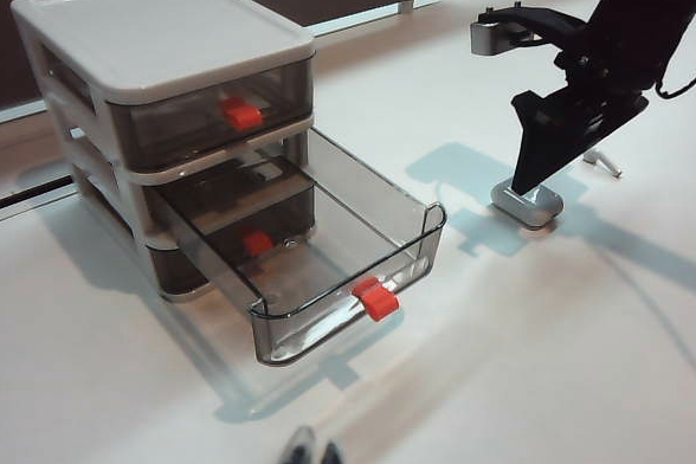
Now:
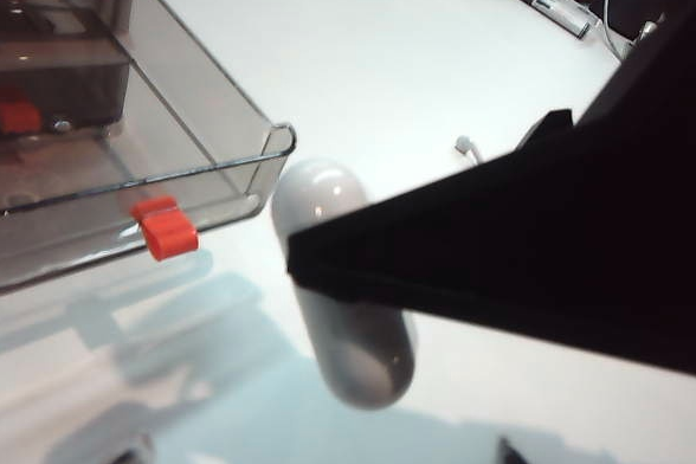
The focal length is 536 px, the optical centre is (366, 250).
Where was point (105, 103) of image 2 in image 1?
[302, 215]
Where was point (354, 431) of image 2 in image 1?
[548, 422]
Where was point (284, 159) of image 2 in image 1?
[440, 229]
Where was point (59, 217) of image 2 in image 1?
[317, 307]
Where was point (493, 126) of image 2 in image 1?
hidden
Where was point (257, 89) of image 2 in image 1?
[400, 164]
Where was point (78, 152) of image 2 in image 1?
[294, 254]
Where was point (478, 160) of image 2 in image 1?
[611, 162]
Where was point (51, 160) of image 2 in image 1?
[280, 265]
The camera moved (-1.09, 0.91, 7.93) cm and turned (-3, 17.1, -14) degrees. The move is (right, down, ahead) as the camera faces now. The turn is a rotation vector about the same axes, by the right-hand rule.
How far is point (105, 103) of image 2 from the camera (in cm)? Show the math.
In image 1: (302, 215)
Lens distortion: small
With the camera's turn undone = (302, 215) rotated by (3, -17.1, 14) degrees = (145, 146)
Shift in y = 146 - 103 = 43 px
Pixels from centre = 146 - 250 = -104 px
Depth = (focal length × move down - pixels from centre × move ahead) / shift = (536 × 0.91 - (-104) × 7.93) / 43 = (487.76 - (-824.72)) / 43 = 1312.48 / 43 = 30.5 cm
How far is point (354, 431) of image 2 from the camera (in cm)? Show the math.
In image 1: (548, 422)
Lens distortion: small
With the camera's turn undone = (548, 422) rotated by (3, -17.1, 14) degrees = (341, 403)
Shift in y = 403 - 431 = -28 px
Pixels from centre = 403 - 250 = 153 px
Depth = (focal length × move down - pixels from centre × move ahead) / shift = (536 × 0.91 - 153 × 7.93) / (-28) = (487.76 - 1213.29) / (-28) = -725.53 / (-28) = 25.9 cm
